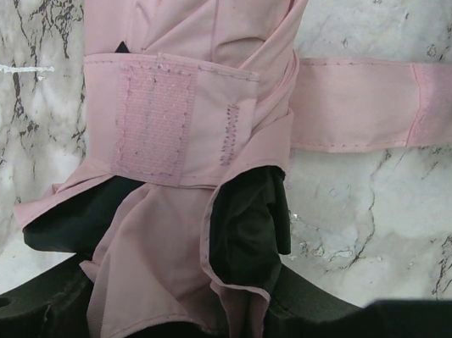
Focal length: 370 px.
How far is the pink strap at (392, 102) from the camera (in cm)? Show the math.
True span ≈ 3.0 cm
Endpoints: (392, 147), (393, 62)
Span in the image = √((393 - 392)² + (147 - 62)²) = 85 px
Distance = focal length · true span / span in the image = 370 · 3.0 / 85 = 13.1 cm
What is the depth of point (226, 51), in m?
0.083
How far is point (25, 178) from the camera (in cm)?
15.4
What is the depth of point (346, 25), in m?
0.129
